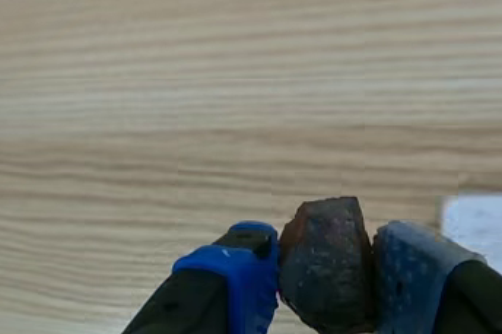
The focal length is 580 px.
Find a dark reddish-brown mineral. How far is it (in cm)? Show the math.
Position in the image: (327, 264)
Opposite edges: (280, 269), (372, 269)
Span in the image = 372 - 280 = 92 px
Physical span ≈ 2.2 cm
Depth = focal length · physical span / span in the image = 580 · 2.2 / 92 = 13.9 cm
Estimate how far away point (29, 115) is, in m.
0.249
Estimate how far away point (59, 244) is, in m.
0.252
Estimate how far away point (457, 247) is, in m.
0.120
